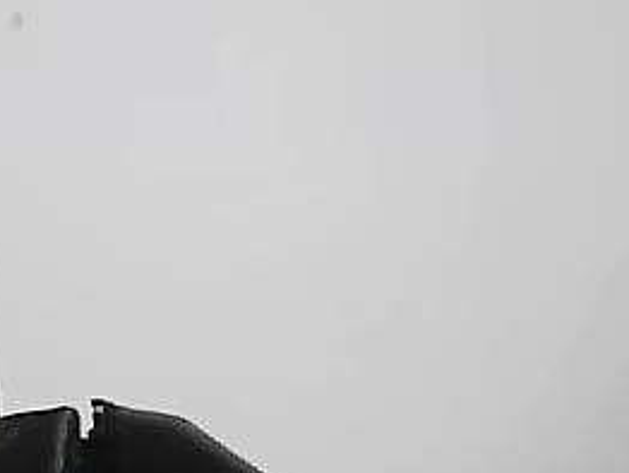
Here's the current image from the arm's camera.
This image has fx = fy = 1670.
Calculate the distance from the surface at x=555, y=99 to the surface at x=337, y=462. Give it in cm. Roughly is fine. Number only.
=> 10
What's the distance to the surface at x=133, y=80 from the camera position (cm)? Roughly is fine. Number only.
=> 29
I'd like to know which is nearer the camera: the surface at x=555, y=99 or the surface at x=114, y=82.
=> surface at x=114, y=82
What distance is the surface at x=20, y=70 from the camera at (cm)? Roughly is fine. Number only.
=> 27
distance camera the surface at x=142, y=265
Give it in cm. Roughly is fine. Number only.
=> 29
